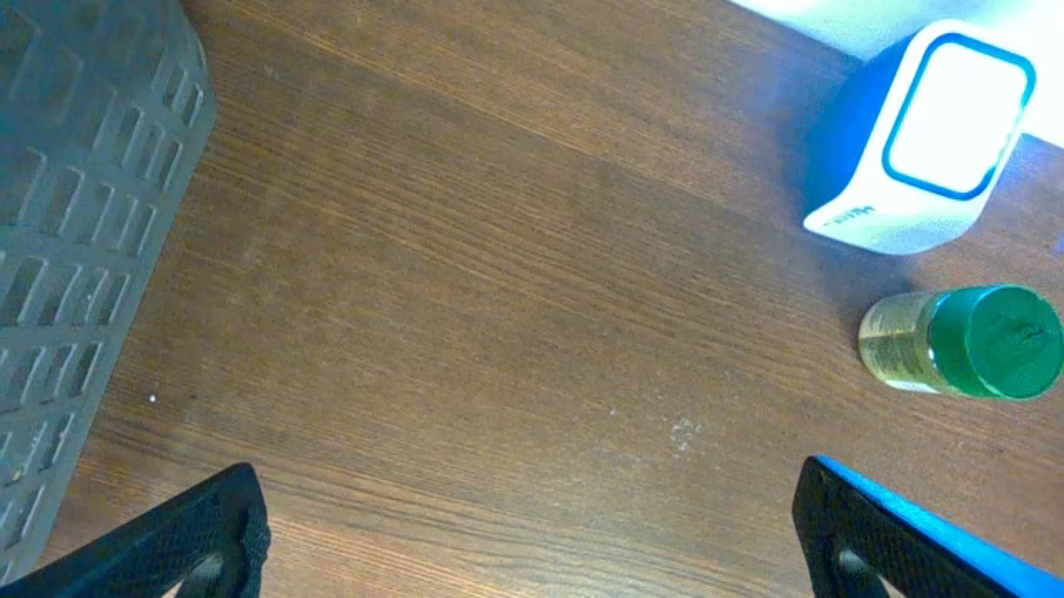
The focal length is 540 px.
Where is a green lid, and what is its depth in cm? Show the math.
Location: (995, 338)
Endpoints: (996, 286), (996, 396)
Size in pixels = 396 − 286 = 110 px
Actual size ≈ 6.2 cm
Depth = focal length × actual size ÷ size in pixels = 540 × 6.2 ÷ 110 = 30.4 cm
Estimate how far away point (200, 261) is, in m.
0.326
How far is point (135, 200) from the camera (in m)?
0.263
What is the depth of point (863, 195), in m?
0.331
